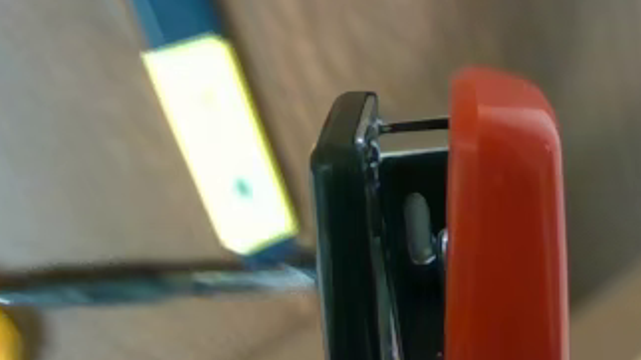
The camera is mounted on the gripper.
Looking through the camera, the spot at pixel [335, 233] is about 72 millimetres away.
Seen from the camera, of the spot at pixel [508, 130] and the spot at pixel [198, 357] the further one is the spot at pixel [198, 357].
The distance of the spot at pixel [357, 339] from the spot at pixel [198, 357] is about 206 millimetres.
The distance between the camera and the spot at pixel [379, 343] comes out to 73 millimetres.
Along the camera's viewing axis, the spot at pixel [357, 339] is 73 millimetres out.
